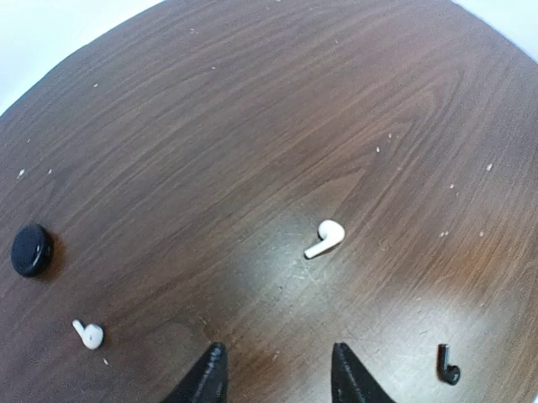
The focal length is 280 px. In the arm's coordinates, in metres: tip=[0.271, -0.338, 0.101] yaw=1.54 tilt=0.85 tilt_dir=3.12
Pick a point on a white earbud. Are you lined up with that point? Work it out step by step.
White earbud: pixel (331, 232)
Going straight down, the gripper lands at: (280, 345)
Offset right in the image ≈ 0.036 m
Offset up in the image ≈ 0.078 m
Image right, in the arm's axes = (cos(yaw), sin(yaw)) = (cos(1.54), sin(1.54)) = (0.031, 1.000)
Image up, in the arm's axes = (-sin(yaw), cos(yaw)) = (-1.000, 0.031)
Move = offset right × image right + offset up × image up = 0.036 × (0.031, 1.000) + 0.078 × (-1.000, 0.031) = (-0.077, 0.038) m
Goal = tip + move = (0.271, -0.338) + (-0.077, 0.038) = (0.194, -0.300) m
Length of the move = √((-0.077)² + 0.038²) = 0.086 m
Lined up (within 0.02 m)? 0.086 ≥ 0.02, so no
